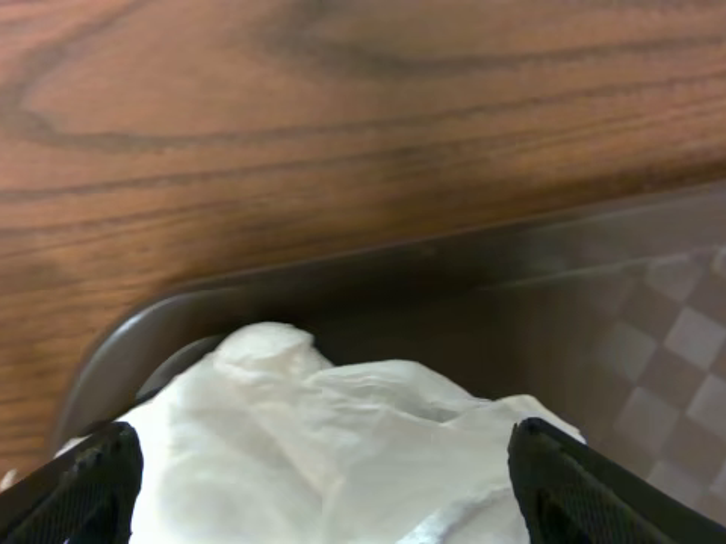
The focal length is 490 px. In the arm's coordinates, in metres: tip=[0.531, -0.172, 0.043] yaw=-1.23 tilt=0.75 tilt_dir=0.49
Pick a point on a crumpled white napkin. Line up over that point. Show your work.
Crumpled white napkin: pixel (338, 431)
Going straight down, the gripper lands at: (340, 437)
Gap right in the picture ≈ -0.001 m
Gap up in the picture ≈ 0.001 m
Picture right, in the arm's axes = (cos(yaw), sin(yaw)) = (cos(-1.23), sin(-1.23)) = (0.334, -0.942)
Picture up, in the arm's axes = (-sin(yaw), cos(yaw)) = (0.942, 0.334)
Move = gap right × picture right + gap up × picture up = -0.001 × (0.334, -0.942) + 0.001 × (0.942, 0.334) = (0.001, 0.001) m
Target = tip + move = (0.531, -0.172) + (0.001, 0.001) = (0.532, -0.171) m
Distance to move = √(0.001² + 0.001²) = 0.001 m
Lined up before moving (within 0.02 m)? 0.001 < 0.02, so yes
